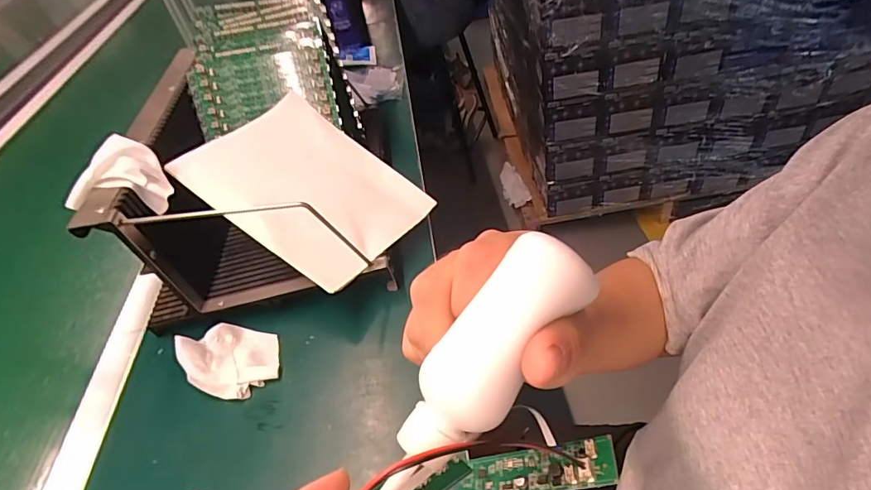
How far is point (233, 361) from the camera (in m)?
0.464
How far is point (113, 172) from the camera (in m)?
0.440
